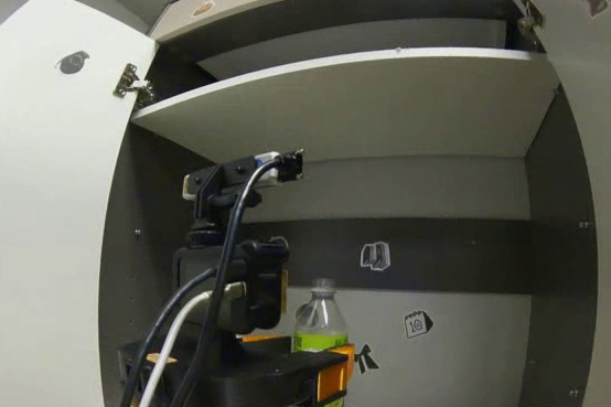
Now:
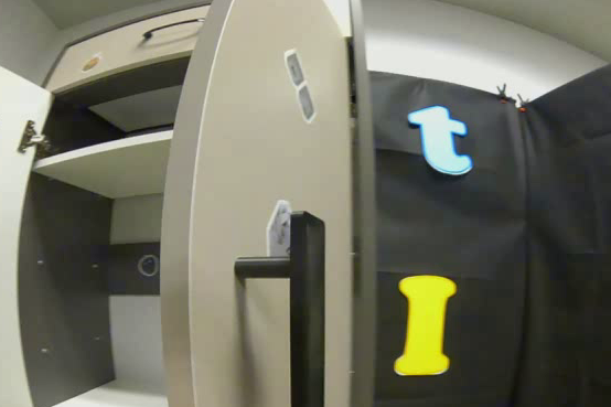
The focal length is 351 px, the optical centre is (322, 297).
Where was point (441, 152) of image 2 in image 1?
hidden
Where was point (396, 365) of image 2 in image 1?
hidden
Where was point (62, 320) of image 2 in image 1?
[160, 308]
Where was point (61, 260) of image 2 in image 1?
[164, 234]
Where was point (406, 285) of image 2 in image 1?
hidden
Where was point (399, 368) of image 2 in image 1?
hidden
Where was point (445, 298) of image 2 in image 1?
hidden
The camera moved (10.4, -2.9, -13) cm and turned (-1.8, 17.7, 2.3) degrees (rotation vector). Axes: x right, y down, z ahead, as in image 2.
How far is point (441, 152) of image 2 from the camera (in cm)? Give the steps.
In image 1: hidden, so can't triangulate
Depth ≈ 100.0 cm
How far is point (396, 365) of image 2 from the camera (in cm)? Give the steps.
In image 1: hidden, so can't triangulate
Depth ≈ 101.2 cm
